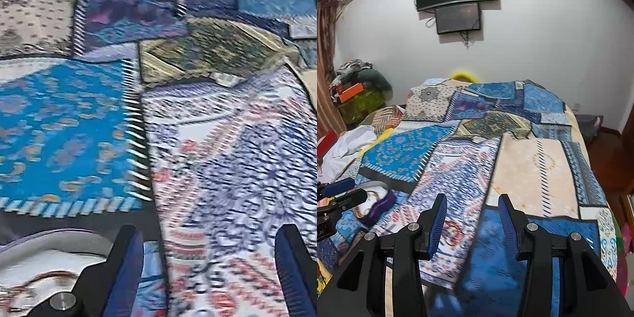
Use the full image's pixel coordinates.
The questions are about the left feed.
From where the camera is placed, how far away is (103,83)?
0.41m

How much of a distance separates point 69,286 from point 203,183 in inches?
5.18

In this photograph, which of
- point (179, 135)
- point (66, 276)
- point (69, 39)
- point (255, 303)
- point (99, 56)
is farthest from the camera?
point (69, 39)

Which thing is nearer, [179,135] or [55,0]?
[179,135]

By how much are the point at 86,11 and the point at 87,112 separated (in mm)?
334

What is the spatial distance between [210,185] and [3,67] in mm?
397

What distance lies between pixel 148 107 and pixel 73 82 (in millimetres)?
121

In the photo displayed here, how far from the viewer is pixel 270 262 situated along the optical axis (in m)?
0.19

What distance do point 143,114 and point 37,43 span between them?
0.29 metres

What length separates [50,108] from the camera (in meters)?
0.34

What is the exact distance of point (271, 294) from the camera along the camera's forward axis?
17.9cm

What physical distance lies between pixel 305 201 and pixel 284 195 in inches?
0.58

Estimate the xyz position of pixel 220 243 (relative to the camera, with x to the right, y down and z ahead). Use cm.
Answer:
(3.6, 5.1, 20.4)

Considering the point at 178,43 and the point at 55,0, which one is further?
the point at 55,0

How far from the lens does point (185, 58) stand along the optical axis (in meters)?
0.46

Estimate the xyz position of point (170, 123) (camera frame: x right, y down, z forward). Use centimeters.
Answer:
(1.1, -3.3, 33.0)

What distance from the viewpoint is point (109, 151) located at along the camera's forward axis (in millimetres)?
298

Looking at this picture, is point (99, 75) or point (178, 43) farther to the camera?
point (178, 43)

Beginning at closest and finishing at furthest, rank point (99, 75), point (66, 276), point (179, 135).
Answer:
point (66, 276) → point (179, 135) → point (99, 75)

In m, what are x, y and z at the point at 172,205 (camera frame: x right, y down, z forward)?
(0.010, 0.036, 0.270)

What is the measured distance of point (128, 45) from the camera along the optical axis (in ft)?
1.57

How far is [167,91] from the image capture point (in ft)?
1.16

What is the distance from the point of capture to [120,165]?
0.954ft
